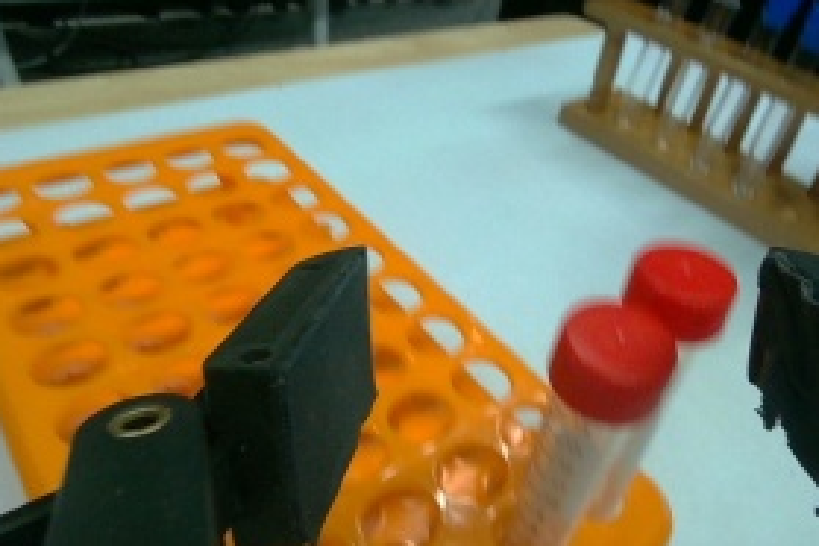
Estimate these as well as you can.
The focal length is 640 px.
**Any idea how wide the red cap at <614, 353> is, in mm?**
roughly 19 mm

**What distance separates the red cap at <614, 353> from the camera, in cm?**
Around 10.5 cm.

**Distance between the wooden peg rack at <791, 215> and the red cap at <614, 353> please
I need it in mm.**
Somewhere around 310 mm.

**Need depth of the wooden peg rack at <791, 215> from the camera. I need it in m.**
0.373 m, roughly.

